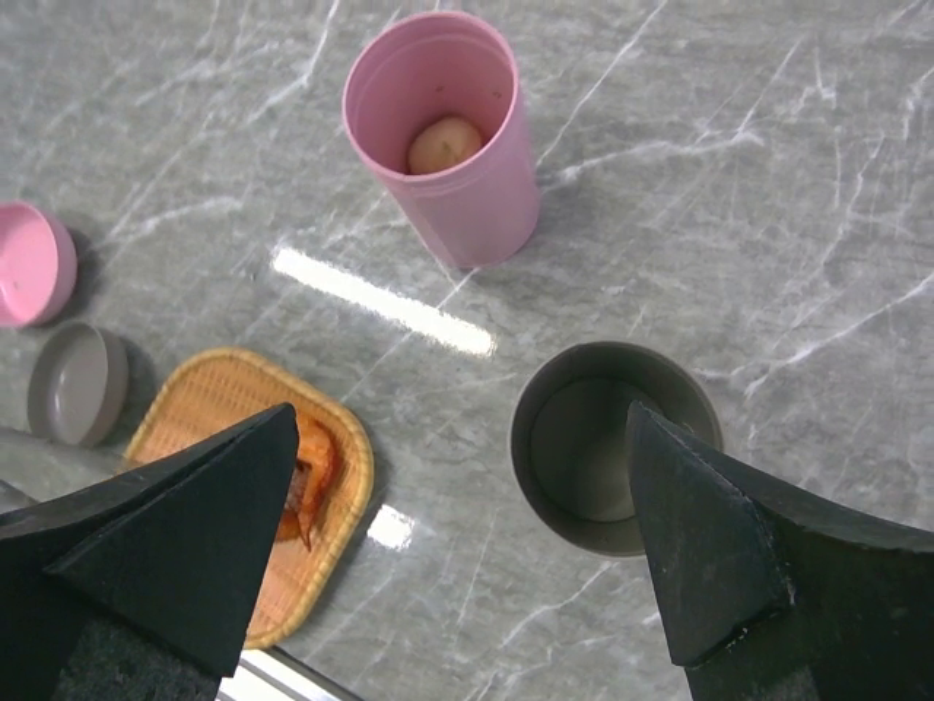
> How far left/right must the TCP travel to sit in line with the pale ball at 445,143?
1: 21 mm to the left
2: 21 mm to the right
1
> Where is the tall grey cup at 615,446 left-right relative to the gripper fingers, and how far?
1: 103 mm to the left
2: 103 mm to the right
2
> Along the direction of approach, how far does the tall grey cup at 615,446 lie ahead of the tips?
1: 80 mm
2: 130 mm
3: 49 mm
2
> Advance the TCP 100 mm along its approach direction: would it remain short of the pale ball at 445,143?
1: No
2: Yes
2
